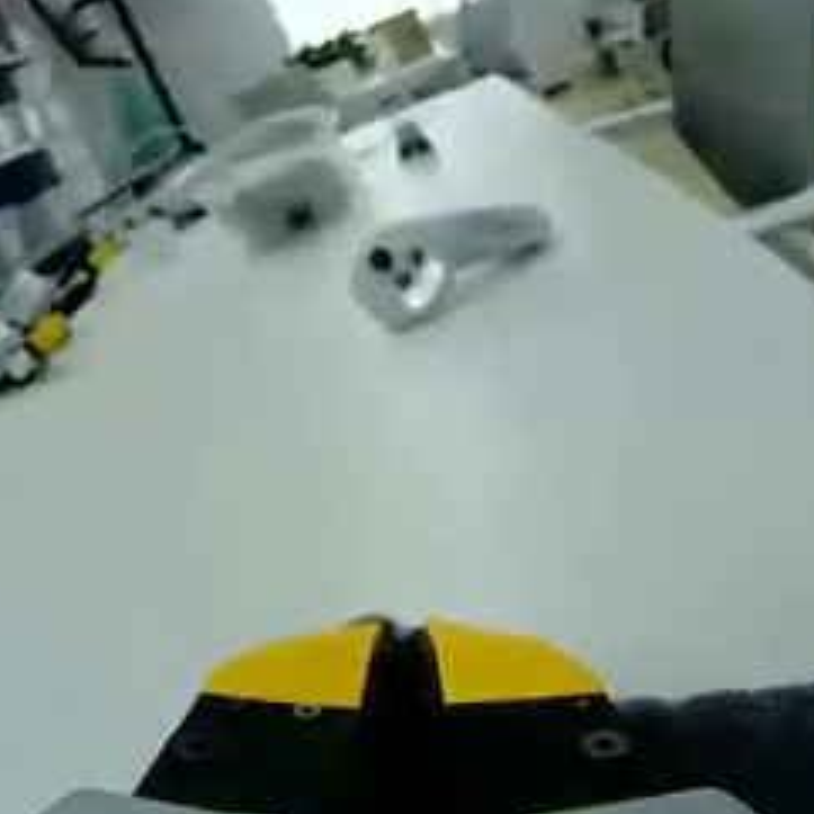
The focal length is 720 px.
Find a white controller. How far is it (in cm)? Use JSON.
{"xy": [410, 268], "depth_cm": 43.4}
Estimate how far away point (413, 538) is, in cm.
25.5
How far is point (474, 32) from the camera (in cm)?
320.6
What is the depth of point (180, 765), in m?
0.067
